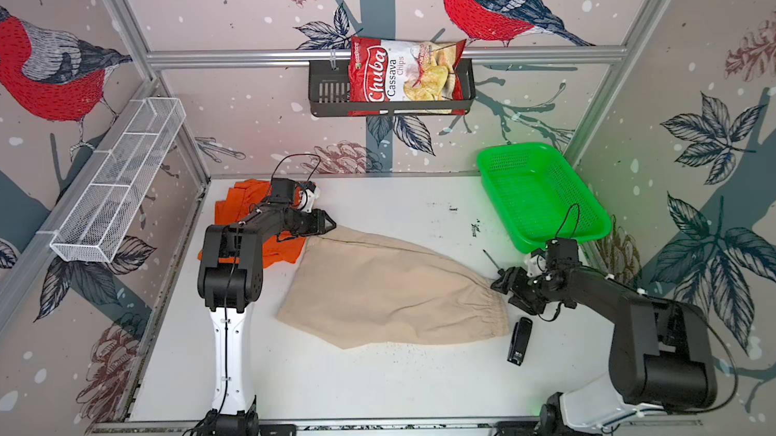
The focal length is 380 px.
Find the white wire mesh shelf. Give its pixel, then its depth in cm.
(153, 125), 92.0 cm
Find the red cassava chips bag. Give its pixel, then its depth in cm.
(379, 70), 88.9 cm
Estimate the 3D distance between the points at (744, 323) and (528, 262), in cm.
37.6
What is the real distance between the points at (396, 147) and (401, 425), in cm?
77.4
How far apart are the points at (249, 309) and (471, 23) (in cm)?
82.1
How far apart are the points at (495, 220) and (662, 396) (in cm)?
70.1
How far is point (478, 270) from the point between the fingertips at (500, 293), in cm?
7.9
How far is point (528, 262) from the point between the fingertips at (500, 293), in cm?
10.5
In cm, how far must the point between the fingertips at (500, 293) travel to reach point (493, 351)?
14.9
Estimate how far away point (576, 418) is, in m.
0.61
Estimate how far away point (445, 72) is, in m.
0.88
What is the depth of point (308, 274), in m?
0.99
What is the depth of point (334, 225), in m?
1.05
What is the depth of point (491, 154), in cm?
118.8
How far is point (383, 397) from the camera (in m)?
0.81
